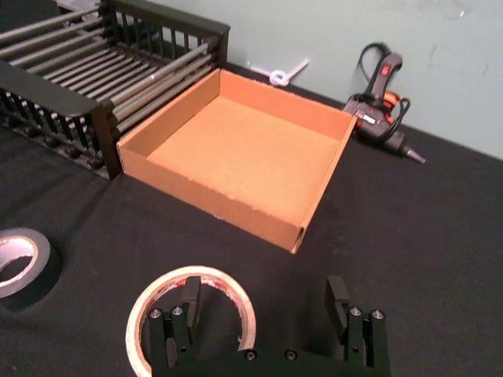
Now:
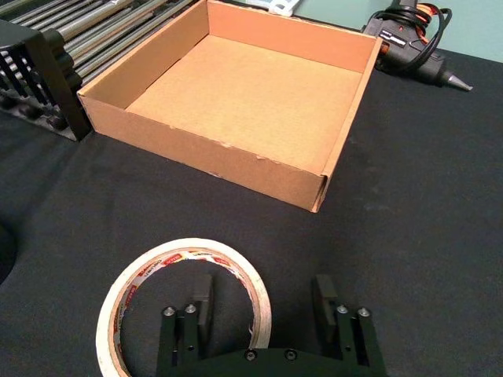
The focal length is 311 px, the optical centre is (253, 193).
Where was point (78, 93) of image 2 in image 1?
[118, 144]
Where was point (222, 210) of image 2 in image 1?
[222, 245]
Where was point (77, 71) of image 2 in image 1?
[118, 127]
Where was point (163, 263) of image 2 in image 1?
[175, 284]
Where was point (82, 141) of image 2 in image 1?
[113, 180]
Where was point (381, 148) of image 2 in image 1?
[349, 205]
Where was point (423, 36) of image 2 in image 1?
[388, 118]
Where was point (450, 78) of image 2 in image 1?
[409, 152]
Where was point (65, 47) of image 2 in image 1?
[114, 110]
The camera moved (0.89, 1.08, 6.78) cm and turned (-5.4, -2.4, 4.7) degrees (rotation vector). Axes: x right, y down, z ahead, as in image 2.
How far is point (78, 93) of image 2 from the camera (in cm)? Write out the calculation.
In image 1: (118, 144)
Lens distortion: small
Corrected for the turn = (118, 144) rotated by (5.4, 2.4, -4.7) degrees = (126, 125)
Parallax in x = 126 − 78 = 48 px
Pixels from centre = 126 − 253 = -127 px
Depth = (focal length × move right − pixels from centre × move ahead) ÷ parallax = (311 × 0.89 − (-127) × 6.78) ÷ 48 = (276.79 − (-861.06)) ÷ 48 = 1137.85 ÷ 48 = 23.7 cm
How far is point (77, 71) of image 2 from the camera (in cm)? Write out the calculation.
In image 1: (118, 127)
Lens distortion: small
Corrected for the turn = (118, 127) rotated by (5.4, 2.4, -4.7) degrees = (124, 108)
Parallax in x = 124 − 77 = 47 px
Pixels from centre = 124 − 253 = -129 px
Depth = (focal length × move right − pixels from centre × move ahead) ÷ parallax = (311 × 0.89 − (-129) × 6.78) ÷ 47 = (276.79 − (-874.62)) ÷ 47 = 1151.41 ÷ 47 = 24.5 cm
